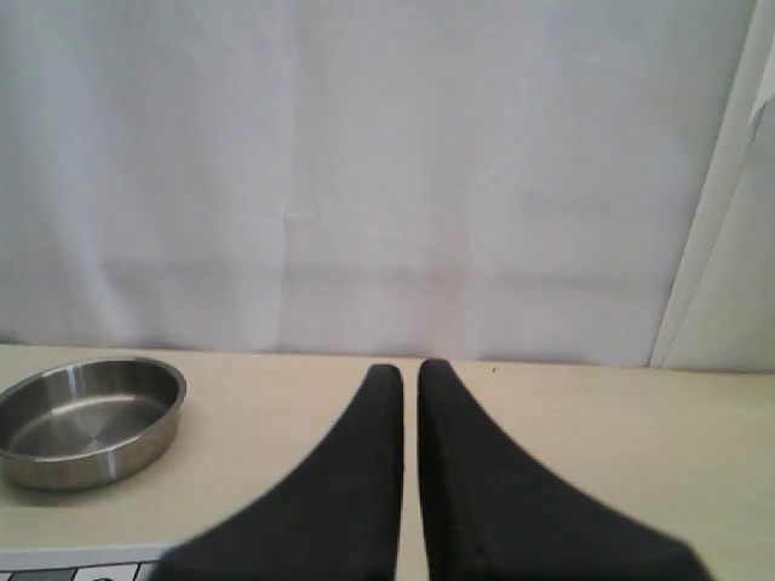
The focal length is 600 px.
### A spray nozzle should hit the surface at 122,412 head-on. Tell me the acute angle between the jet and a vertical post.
About 4°

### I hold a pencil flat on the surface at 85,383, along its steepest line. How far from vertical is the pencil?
About 19°

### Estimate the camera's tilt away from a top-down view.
About 68°

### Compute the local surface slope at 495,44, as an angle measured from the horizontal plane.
About 88°

